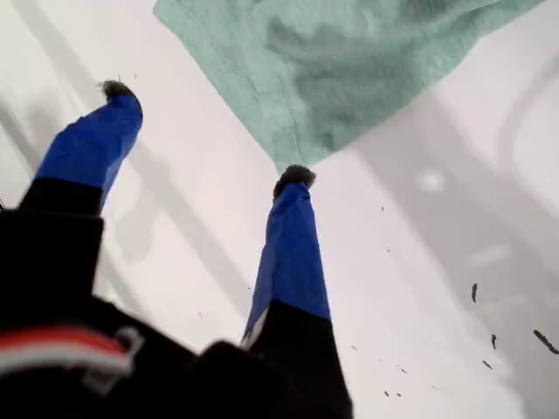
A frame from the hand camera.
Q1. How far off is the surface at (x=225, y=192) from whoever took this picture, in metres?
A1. About 0.314 meters.

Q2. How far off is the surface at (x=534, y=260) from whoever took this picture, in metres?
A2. About 0.202 meters.

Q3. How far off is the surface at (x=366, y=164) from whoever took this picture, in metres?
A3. About 0.226 meters.

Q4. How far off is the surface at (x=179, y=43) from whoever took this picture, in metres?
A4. About 0.282 meters.

